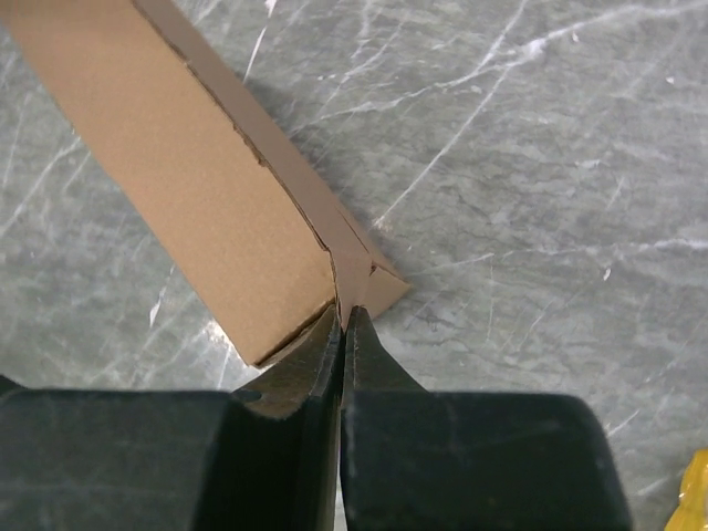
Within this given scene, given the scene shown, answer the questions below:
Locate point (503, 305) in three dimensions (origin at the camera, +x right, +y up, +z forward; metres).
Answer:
(0.108, -0.032, 0.331)

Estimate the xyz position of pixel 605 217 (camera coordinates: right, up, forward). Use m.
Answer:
(0.182, 0.034, 0.322)

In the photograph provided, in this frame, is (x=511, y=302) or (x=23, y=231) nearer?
(x=511, y=302)

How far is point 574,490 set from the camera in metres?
0.03

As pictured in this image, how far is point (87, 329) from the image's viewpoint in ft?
1.31

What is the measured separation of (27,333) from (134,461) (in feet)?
1.61

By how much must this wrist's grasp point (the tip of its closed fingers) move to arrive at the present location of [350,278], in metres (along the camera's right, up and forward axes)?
(0.001, 0.013, 0.011)

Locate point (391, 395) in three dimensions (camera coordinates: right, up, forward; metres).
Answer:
(0.002, -0.010, 0.034)

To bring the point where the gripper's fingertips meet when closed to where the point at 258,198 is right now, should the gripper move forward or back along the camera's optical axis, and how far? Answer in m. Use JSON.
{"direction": "forward", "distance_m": 0.021}

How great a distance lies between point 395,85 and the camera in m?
0.36

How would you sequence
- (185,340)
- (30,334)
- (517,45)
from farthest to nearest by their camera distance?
(30,334) > (185,340) > (517,45)

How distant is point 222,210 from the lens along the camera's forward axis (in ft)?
0.57

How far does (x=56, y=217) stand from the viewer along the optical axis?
16.41 inches

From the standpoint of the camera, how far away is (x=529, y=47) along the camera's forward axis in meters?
0.34

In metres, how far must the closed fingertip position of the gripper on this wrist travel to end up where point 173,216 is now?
0.09

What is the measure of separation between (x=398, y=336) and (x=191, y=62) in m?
0.24

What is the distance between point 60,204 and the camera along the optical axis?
41.8 centimetres

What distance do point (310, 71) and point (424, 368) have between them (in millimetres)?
270

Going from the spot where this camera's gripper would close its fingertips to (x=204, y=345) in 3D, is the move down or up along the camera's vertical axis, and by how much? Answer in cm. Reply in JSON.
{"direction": "down", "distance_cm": 5.3}

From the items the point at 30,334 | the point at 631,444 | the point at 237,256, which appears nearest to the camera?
the point at 237,256

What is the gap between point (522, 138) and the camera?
33.9cm

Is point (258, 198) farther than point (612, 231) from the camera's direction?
No

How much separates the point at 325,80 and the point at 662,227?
11.40 inches

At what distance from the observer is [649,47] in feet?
1.07

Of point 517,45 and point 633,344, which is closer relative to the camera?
point 633,344

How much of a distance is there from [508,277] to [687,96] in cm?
18.7

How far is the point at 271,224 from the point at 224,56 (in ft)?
0.99
